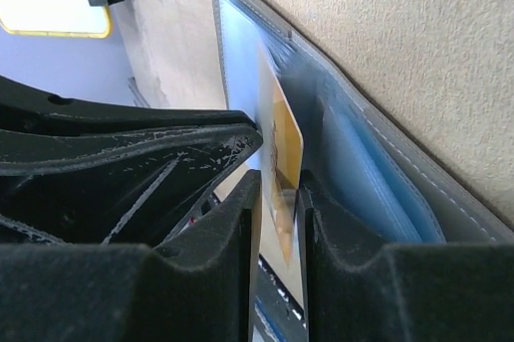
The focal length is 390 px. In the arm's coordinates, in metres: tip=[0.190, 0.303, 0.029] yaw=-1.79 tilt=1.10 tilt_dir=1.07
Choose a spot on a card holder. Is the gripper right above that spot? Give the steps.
Card holder: at (371, 167)
Going straight down, the gripper lands at: (287, 173)
Error right in the image ≈ 0.034 m
Error up in the image ≈ 0.026 m
Image right, in the arm's axes = (cos(yaw), sin(yaw)) = (cos(-1.79), sin(-1.79)) = (-0.217, -0.976)
Image up, in the arm's axes = (-sin(yaw), cos(yaw)) = (0.976, -0.217)
Move = error right × image right + error up × image up = 0.034 × (-0.217, -0.976) + 0.026 × (0.976, -0.217) = (0.018, -0.039) m
New position = tip + move = (0.190, 0.303) + (0.018, -0.039) = (0.208, 0.264) m
Distance to move = √(0.018² + (-0.039)²) = 0.043 m
Lined up (within 0.02 m)? 0.043 ≥ 0.02, so no
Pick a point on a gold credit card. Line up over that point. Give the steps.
Gold credit card: at (282, 149)
Going straight down, the gripper lands at: (287, 173)
Error right in the image ≈ -0.005 m
Error up in the image ≈ 0.008 m
Image right, in the arm's axes = (cos(yaw), sin(yaw)) = (cos(-1.79), sin(-1.79)) = (-0.217, -0.976)
Image up, in the arm's axes = (-sin(yaw), cos(yaw)) = (0.976, -0.217)
Move = error right × image right + error up × image up = -0.005 × (-0.217, -0.976) + 0.008 × (0.976, -0.217) = (0.009, 0.003) m
New position = tip + move = (0.190, 0.303) + (0.009, 0.003) = (0.199, 0.306) m
Distance to move = √(0.009² + 0.003²) = 0.009 m
Lined up to begin with (within 0.02 m)? 0.009 < 0.02, so yes
